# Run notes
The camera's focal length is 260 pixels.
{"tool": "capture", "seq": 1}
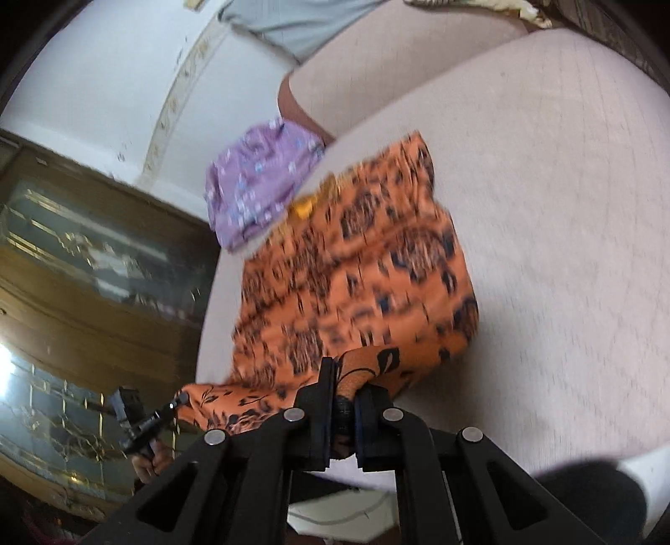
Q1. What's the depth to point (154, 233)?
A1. I'd estimate 102.9 cm.

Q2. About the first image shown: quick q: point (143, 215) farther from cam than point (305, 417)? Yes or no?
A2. Yes.

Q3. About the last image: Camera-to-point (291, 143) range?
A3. Around 61.1 cm.

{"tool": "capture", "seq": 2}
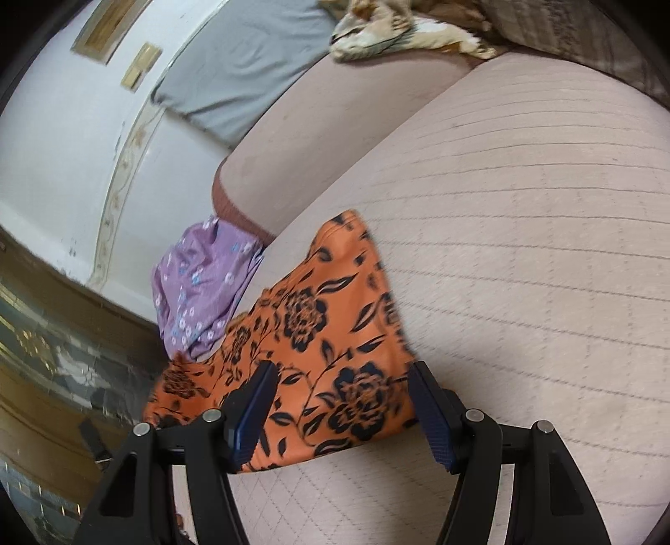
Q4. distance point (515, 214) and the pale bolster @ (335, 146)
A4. They're about 39.7 cm apart.

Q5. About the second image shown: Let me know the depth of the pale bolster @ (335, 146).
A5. The depth is 46.2 cm.

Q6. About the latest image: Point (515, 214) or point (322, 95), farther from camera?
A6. Point (322, 95), I'd say.

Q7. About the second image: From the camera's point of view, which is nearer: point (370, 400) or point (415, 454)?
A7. Point (415, 454), by the look of it.

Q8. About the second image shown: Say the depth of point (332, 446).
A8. It's about 18.7 cm away.

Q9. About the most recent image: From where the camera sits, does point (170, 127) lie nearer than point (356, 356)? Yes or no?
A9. No.

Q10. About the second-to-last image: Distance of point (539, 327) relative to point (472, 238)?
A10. Estimated: 11.9 cm.

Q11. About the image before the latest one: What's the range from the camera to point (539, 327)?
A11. It's about 16.1 cm away.

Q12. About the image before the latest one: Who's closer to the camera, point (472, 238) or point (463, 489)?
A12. I'd say point (463, 489).

